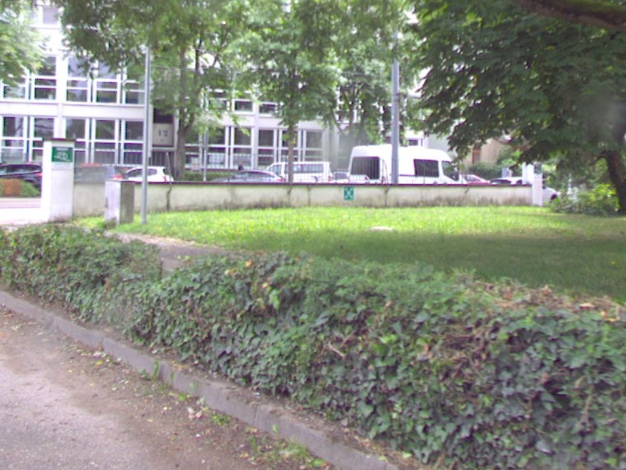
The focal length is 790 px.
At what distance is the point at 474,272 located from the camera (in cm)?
920

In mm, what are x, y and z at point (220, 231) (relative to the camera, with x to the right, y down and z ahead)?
(-1714, -67, 14608)

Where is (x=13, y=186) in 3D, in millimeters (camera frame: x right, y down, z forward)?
(-13411, -2125, 34887)

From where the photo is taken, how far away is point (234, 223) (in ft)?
56.7

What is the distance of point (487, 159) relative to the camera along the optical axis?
69341 mm

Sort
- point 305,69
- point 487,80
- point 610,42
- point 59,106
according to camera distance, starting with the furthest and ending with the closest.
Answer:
1. point 59,106
2. point 305,69
3. point 487,80
4. point 610,42

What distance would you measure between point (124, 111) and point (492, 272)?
42.4 m

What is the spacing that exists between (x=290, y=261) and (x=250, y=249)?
1.65 metres

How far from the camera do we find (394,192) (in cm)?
2456

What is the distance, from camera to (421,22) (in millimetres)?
17019

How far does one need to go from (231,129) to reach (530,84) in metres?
42.3

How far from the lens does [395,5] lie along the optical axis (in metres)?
16.5

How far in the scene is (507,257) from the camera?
11.0 m

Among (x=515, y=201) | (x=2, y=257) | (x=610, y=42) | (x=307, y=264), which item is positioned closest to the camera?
(x=2, y=257)

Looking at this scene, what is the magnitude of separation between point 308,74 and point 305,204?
7078 millimetres

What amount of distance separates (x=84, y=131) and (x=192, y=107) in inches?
274

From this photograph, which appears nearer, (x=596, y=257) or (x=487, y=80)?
(x=596, y=257)

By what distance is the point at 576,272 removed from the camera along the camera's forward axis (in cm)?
922

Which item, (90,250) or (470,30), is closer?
(90,250)

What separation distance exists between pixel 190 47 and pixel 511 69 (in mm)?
5560

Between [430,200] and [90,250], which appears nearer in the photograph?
[90,250]

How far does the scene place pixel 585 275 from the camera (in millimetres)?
8976

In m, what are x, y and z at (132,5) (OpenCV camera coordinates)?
(-2.66, -3.28, 11.22)
